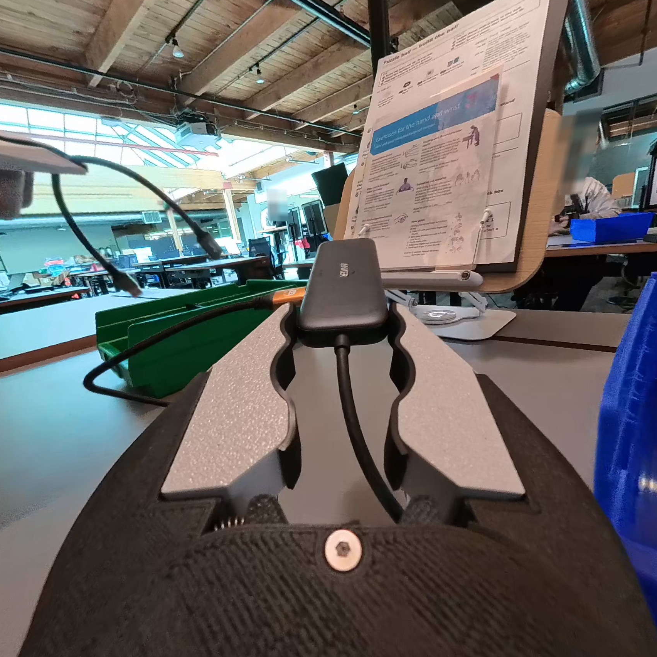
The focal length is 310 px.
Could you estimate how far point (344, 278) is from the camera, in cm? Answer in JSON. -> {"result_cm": 15.4}
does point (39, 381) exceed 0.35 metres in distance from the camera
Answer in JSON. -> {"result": true}
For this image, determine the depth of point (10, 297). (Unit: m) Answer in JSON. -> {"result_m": 2.489}
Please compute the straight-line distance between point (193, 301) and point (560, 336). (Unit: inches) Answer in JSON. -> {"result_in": 24.3}
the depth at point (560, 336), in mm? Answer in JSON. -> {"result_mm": 413}
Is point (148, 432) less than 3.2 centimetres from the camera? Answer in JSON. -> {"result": false}
